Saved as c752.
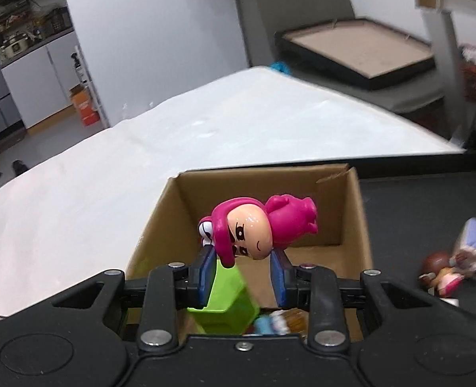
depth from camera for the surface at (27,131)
224.5 centimeters
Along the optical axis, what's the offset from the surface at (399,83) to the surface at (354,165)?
-24.5 centimeters
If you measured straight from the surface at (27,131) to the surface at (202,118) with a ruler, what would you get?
260.8 centimeters
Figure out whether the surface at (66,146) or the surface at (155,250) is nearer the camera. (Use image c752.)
The surface at (155,250)
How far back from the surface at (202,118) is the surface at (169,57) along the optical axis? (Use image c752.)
85.9 centimeters
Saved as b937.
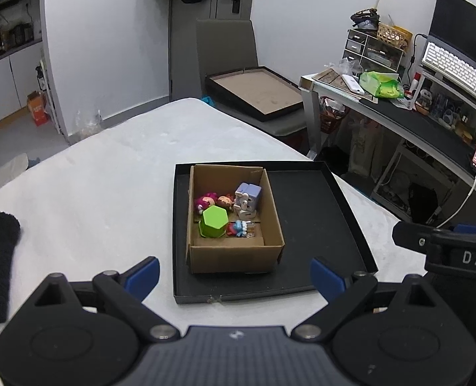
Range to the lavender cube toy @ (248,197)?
47.5 centimeters
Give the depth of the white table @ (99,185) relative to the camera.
55.8 centimeters
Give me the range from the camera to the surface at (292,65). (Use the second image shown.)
107.2 centimeters
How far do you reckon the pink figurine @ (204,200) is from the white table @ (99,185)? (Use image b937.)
29.4 centimeters
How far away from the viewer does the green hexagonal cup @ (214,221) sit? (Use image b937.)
44.2 centimeters
